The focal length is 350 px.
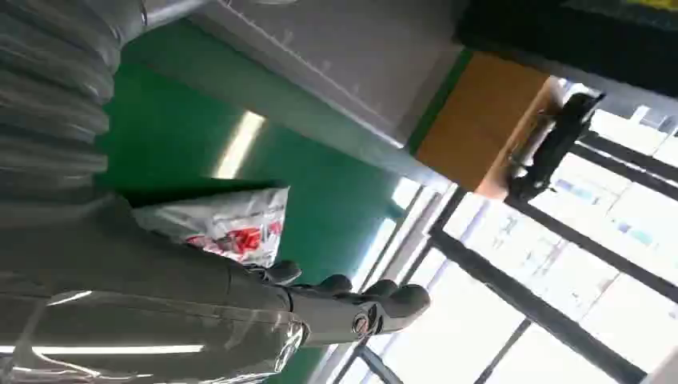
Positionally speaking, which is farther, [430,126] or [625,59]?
[430,126]

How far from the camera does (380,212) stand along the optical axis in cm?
66.8

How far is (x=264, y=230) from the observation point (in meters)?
0.389

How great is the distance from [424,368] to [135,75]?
3122 millimetres

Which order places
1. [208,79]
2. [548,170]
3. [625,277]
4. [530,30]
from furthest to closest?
[625,277] → [548,170] → [530,30] → [208,79]

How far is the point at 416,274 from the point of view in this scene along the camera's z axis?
3.019 meters

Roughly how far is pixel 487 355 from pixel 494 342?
0.114 metres

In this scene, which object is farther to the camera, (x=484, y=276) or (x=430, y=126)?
(x=484, y=276)

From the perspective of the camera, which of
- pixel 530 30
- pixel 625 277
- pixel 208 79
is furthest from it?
pixel 625 277

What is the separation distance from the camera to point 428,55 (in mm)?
388

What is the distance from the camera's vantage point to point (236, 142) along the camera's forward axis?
1.075ft

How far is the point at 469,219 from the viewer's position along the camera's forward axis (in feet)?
9.198

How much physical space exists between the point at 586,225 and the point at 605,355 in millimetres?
822

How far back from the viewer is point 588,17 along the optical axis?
32.8cm

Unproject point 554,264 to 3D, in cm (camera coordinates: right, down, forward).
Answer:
(151.1, 49.3, 241.5)

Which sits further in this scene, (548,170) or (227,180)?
(548,170)

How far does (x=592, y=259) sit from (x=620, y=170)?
0.611 metres

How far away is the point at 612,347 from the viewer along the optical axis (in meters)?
2.158

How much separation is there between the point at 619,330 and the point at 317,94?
2.728 m

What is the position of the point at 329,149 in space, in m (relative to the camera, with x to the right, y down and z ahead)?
(-0.014, -0.058, 0.447)

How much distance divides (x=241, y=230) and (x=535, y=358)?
8.933 ft

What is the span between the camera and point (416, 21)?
0.342 metres

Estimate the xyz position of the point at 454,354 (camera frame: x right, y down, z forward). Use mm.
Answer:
(905, 1259, 2711)
